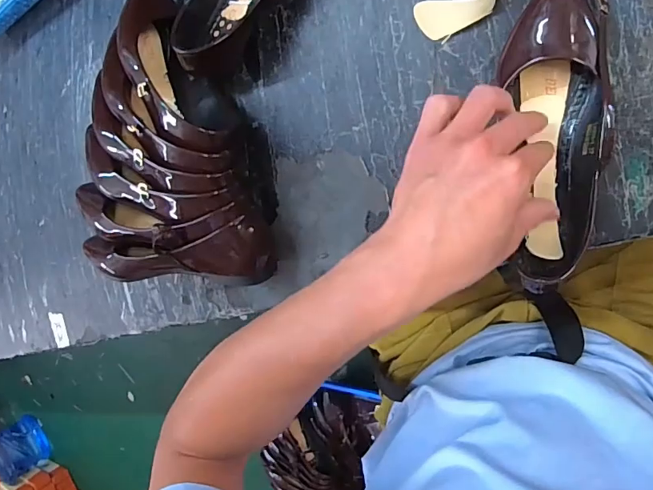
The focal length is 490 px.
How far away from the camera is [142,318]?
59.5cm

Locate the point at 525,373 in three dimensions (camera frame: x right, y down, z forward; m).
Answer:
(0.159, 0.107, 0.371)

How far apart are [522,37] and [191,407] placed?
1.197ft

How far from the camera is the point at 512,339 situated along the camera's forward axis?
43.8 centimetres

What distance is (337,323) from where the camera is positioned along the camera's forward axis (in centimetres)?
29.1

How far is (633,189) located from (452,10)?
20.9cm

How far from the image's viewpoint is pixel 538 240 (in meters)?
0.358

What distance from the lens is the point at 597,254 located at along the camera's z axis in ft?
1.546

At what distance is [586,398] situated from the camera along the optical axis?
0.333 metres

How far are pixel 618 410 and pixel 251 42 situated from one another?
1.550ft

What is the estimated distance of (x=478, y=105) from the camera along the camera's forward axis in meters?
0.288

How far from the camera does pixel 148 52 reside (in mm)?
474

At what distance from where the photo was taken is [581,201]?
33.5 centimetres

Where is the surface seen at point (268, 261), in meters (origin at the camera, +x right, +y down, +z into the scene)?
(-0.057, 0.015, 0.476)

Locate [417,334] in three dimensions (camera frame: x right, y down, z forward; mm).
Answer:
(96, 96, 516)
